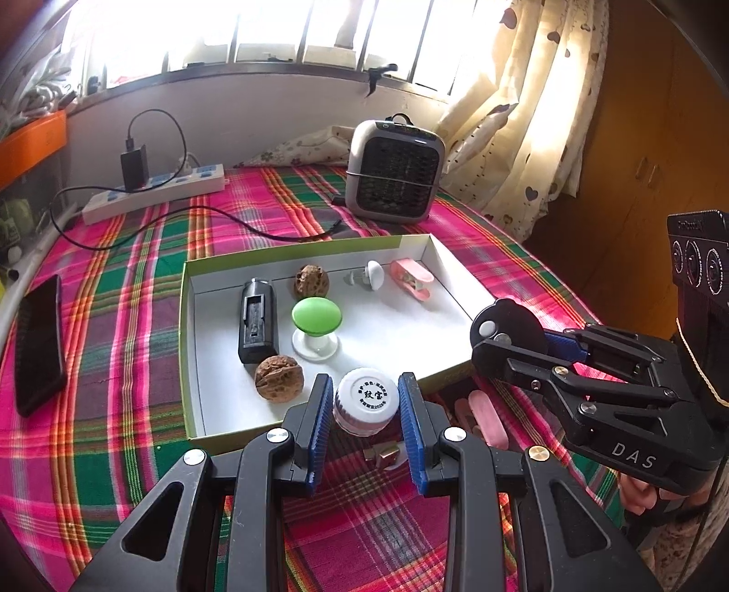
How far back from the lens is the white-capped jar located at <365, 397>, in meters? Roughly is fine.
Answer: 0.11 m
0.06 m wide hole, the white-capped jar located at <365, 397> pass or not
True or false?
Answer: True
